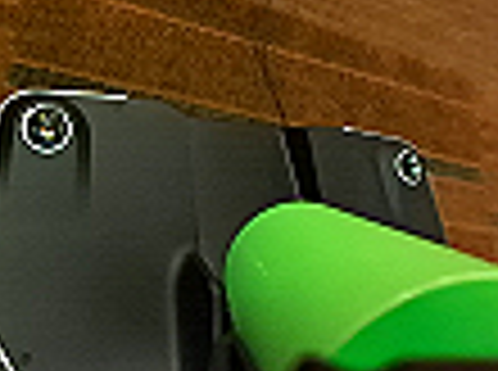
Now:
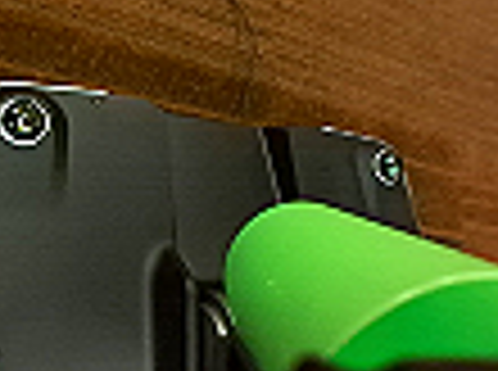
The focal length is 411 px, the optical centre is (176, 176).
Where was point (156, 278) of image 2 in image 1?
[179, 282]
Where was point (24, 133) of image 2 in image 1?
[48, 141]
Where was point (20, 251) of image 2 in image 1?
[47, 257]
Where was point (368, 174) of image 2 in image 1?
[391, 174]
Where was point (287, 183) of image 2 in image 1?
[308, 182]
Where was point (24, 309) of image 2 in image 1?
[52, 314]
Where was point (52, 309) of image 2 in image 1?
[78, 314]
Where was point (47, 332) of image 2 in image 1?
[74, 336]
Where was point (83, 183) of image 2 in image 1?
[106, 189]
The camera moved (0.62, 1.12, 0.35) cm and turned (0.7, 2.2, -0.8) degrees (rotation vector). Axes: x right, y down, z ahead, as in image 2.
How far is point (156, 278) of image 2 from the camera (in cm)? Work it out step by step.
Match in image 1: (179, 282)
Lens distortion: small
Without the rotation = (179, 282) rotated by (-0.7, -2.2, 0.8) degrees = (162, 287)
Disparity in y = 287 - 278 = 9 px, too small to triangulate
Depth by eye ≈ 43.6 cm
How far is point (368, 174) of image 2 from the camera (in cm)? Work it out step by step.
Match in image 1: (391, 174)
Lens distortion: small
Without the rotation = (391, 174) rotated by (-0.7, -2.2, 0.8) degrees = (371, 182)
Disparity in y = 182 - 174 = 8 px, too small to triangulate
Depth by eye ≈ 64.8 cm
